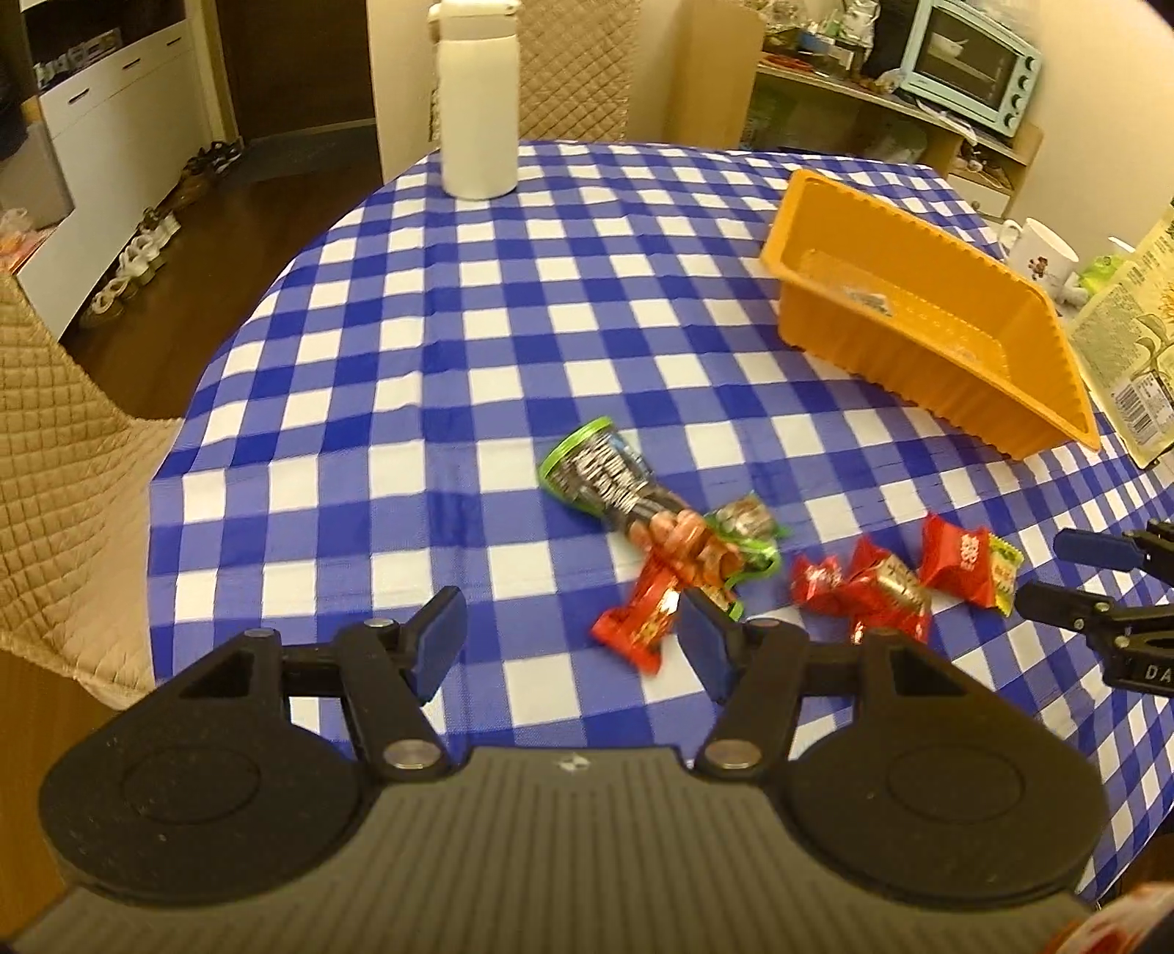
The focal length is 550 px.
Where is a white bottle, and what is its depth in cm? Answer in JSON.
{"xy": [478, 111], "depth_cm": 37.2}
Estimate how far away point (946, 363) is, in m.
0.281
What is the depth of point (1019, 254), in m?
0.450
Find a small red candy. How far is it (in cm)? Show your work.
Position in the image: (635, 624)
Edges: (620, 655), (678, 576)
Apparent span = sqrt((678 - 620)**2 + (655 - 576)**2) = 98 px
Real span ~ 4.2 cm
Depth = focal length * real span / apparent span = 550 * 4.2 / 98 = 23.6 cm
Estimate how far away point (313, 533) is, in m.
0.238
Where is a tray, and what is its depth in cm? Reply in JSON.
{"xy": [925, 382], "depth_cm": 30.6}
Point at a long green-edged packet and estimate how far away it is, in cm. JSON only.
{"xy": [610, 485], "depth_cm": 25.2}
